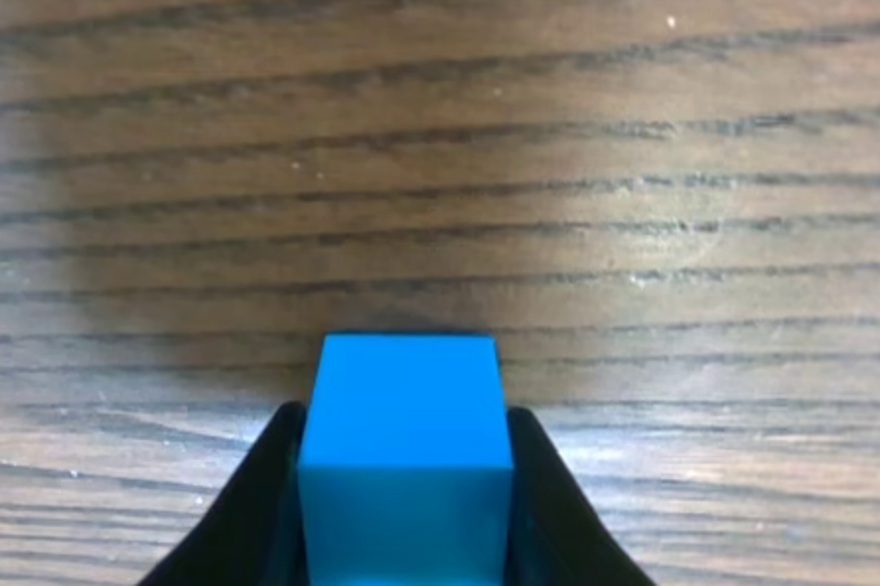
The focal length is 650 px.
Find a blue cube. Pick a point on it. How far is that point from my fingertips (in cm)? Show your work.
Where the fingertips would meet: at (407, 444), depth ≈ 9.9 cm
Blue cube: at (405, 462), depth ≈ 7.4 cm
Ahead = object depth − fingertip depth = 7.4 − 9.9 = -2.5 cm
Right of the fingertips ≈ 0.0 cm
Down from the fingertips ≈ -0.6 cm
Straight-line distance = √(ahead² + right² + down²) = √((-2.5)² + 0.0² + (-0.6)²) = 2.6 cm
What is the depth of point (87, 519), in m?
0.121
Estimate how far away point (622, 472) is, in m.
0.112
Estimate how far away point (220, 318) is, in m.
0.098
